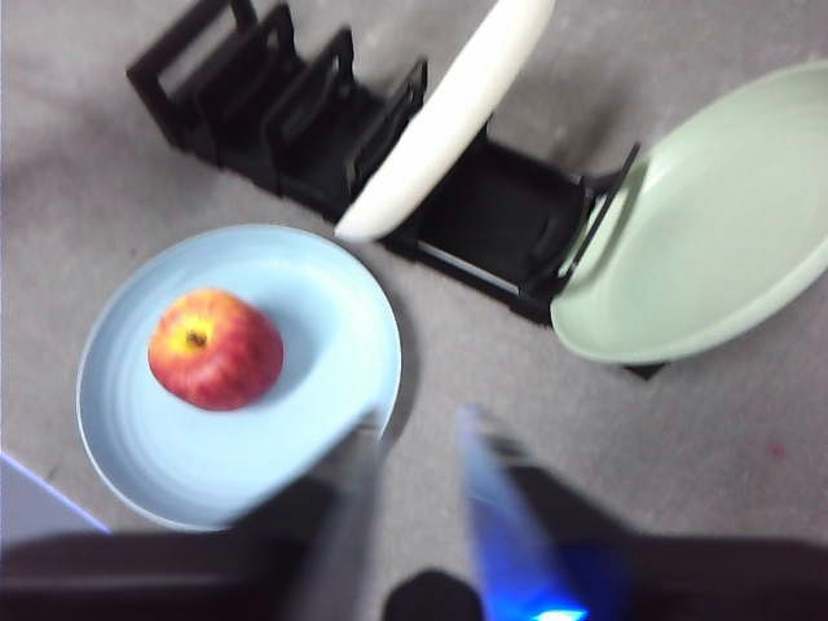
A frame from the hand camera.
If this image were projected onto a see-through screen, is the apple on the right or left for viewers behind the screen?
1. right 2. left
1.
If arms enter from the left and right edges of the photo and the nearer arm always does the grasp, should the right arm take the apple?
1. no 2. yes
1.
